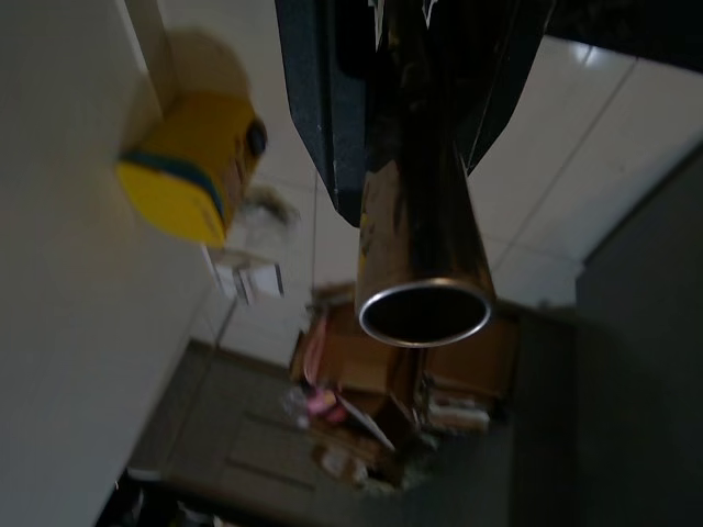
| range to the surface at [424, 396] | 47in |
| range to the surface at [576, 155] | 35in |
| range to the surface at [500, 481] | 39in |
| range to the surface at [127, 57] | 34in |
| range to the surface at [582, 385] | 38in |
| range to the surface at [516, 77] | 3in |
